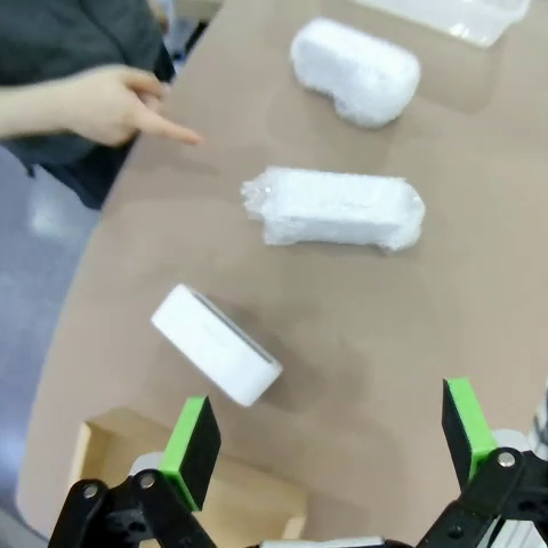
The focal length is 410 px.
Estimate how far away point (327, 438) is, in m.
0.442
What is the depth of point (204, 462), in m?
0.122
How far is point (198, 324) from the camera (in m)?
0.388
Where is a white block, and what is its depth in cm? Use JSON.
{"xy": [209, 339], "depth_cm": 38.5}
